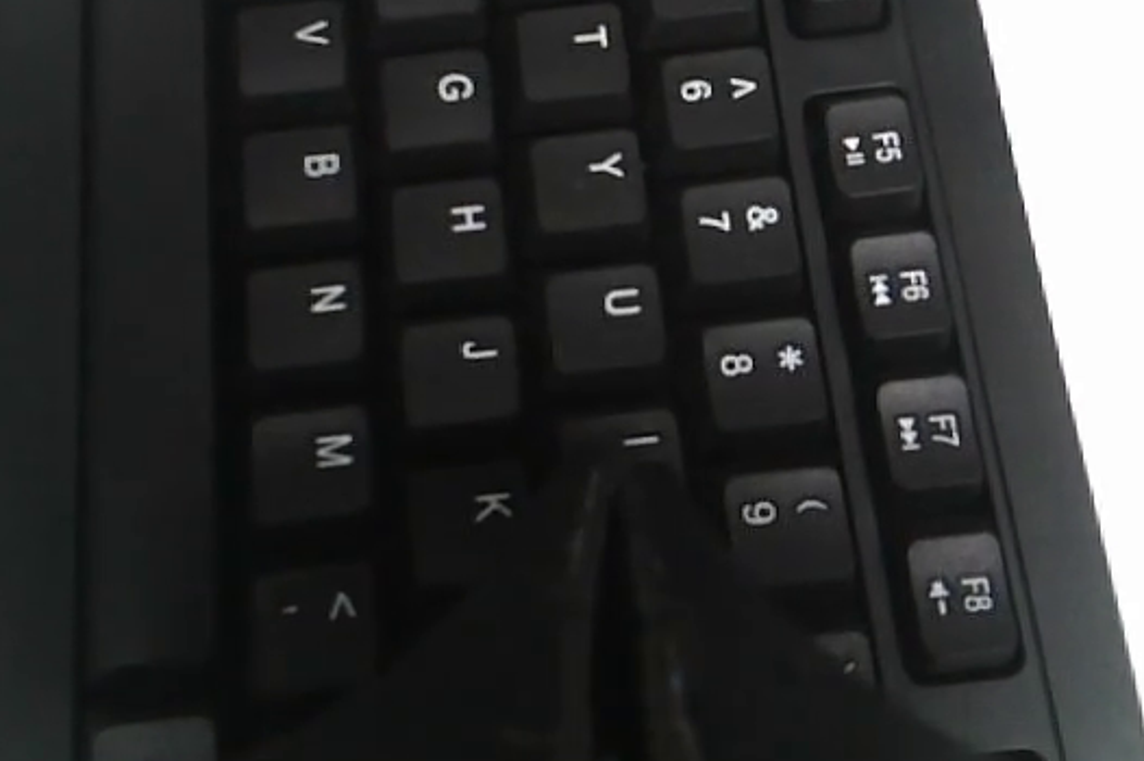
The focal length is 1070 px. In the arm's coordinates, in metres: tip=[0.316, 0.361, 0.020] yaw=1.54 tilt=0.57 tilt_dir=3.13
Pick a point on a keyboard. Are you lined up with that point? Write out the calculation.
Keyboard: pixel (418, 161)
Where the gripper would land: (610, 594)
Error right in the image ~ -0.026 m
Error up in the image ~ 0.055 m
Image right, in the arm's axes = (cos(yaw), sin(yaw)) = (cos(1.54), sin(1.54)) = (0.031, 1.000)
Image up, in the arm's axes = (-sin(yaw), cos(yaw)) = (-1.000, 0.031)
Move = error right * image right + error up * image up = -0.026 * (0.031, 1.000) + 0.055 * (-1.000, 0.031) = (-0.056, -0.024) m
Goal = tip + move = (0.316, 0.361) + (-0.056, -0.024) = (0.260, 0.337) m
Length of the move = sqrt((-0.056)**2 + (-0.024)**2) = 0.061 m
Lined up (within 0.02 m)? 0.061 >= 0.02, so no
